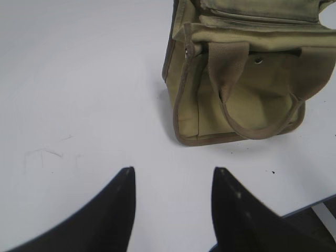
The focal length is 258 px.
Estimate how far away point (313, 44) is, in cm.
31.6
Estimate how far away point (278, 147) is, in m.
0.422
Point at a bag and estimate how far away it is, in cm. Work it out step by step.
Pixel: (236, 100)
Edges: (162, 73), (332, 73)
Size in pixels = 332 − 162 = 170 px
Real size ≈ 23.8 cm
Depth = focal length × real size ÷ size in pixels = 258 × 23.8 ÷ 170 = 36.1 cm
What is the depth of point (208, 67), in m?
0.318
